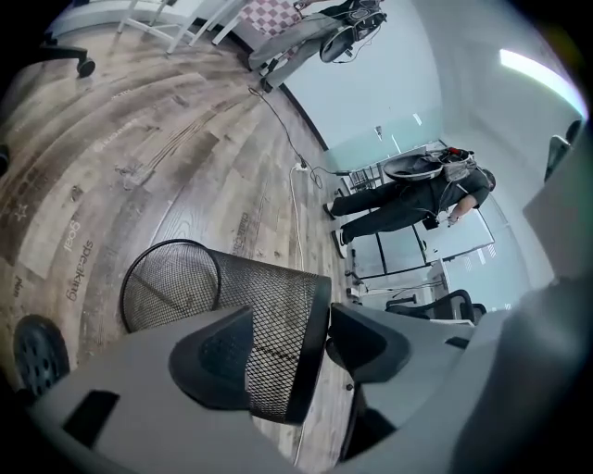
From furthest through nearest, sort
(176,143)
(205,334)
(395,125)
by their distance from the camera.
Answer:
(395,125) > (176,143) > (205,334)

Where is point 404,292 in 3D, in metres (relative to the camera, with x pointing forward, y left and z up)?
(1.013, -1.003, -0.481)

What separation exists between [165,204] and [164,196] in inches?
0.82

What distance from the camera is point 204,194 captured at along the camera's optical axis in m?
0.370

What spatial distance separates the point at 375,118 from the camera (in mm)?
1666

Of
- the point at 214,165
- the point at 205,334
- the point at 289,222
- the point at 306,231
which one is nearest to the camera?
the point at 205,334

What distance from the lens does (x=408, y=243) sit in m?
1.348

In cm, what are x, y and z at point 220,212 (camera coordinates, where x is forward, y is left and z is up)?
(40.9, 22.5, 8.3)

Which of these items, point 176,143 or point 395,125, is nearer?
point 176,143

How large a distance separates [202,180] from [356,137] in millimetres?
2624

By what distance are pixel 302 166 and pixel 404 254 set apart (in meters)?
1.434

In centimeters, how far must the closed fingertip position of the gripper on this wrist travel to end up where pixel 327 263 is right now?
95.6

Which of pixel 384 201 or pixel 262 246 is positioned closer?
pixel 262 246

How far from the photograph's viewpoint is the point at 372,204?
1046mm

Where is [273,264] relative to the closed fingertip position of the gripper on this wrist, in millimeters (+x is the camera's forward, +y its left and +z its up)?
(442, 83, -50)

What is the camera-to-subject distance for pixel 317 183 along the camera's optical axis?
4.405ft

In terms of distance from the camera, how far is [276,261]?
1.858 ft

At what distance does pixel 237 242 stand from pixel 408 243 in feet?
5.813

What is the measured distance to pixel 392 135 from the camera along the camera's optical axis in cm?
179.9

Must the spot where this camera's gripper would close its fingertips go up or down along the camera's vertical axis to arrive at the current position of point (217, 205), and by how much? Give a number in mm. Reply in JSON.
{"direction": "up", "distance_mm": 159}

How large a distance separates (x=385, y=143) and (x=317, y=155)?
148.6cm

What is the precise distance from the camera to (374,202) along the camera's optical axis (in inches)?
40.43

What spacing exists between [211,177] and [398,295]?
154.8 cm

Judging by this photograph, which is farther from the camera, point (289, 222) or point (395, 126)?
point (395, 126)

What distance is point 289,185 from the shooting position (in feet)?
2.742

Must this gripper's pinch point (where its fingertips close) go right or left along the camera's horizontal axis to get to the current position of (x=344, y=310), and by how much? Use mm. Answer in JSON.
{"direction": "right", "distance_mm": 24}

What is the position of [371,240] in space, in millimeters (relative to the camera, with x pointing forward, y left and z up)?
(1821, -1107, -23)
